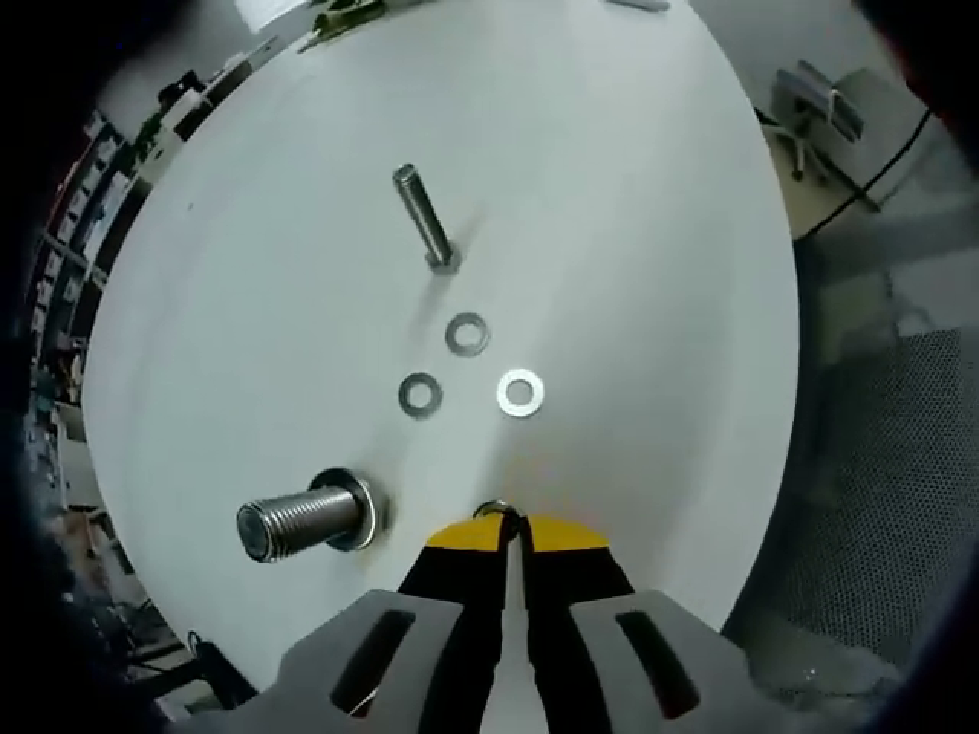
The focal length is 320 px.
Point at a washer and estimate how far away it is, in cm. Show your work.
Location: (517, 375)
Endpoints: (520, 369), (520, 416)
Size in the image = 416 - 369 = 47 px
True size ≈ 2.0 cm
Distance = focal length × true size / size in the image = 320 × 2.0 / 47 = 13.6 cm
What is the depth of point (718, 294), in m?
0.137
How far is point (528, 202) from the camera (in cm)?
15.3
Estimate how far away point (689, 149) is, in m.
0.160
